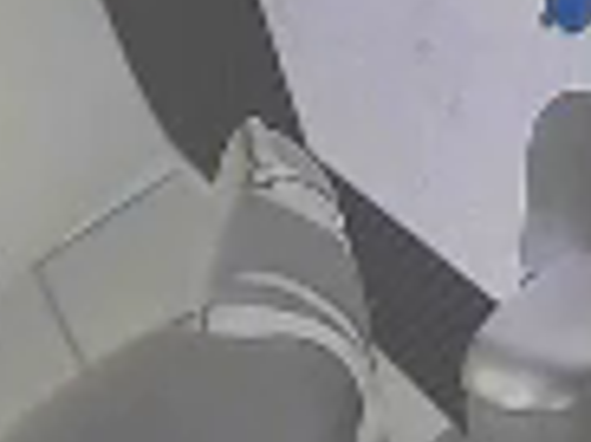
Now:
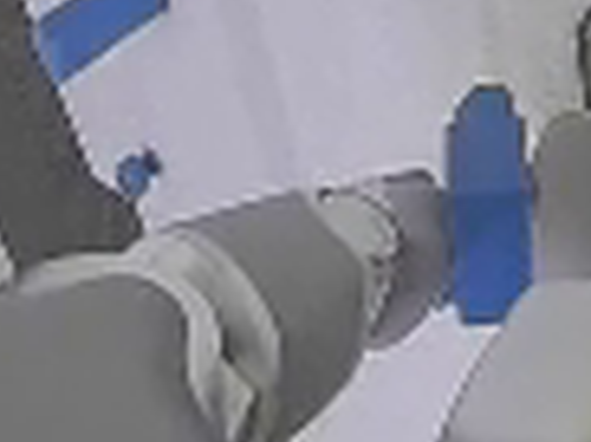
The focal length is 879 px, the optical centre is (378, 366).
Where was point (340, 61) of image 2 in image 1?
out of view
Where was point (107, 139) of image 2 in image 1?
out of view
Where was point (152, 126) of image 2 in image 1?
out of view
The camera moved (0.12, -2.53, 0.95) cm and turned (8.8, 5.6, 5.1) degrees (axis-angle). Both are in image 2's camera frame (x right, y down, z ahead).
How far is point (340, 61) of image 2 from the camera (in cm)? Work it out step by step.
Match in image 1: out of view, so can't triangulate
Depth by eye ≈ 20.3 cm
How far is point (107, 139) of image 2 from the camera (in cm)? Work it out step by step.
Match in image 1: out of view, so can't triangulate
Depth by eye ≈ 31.3 cm
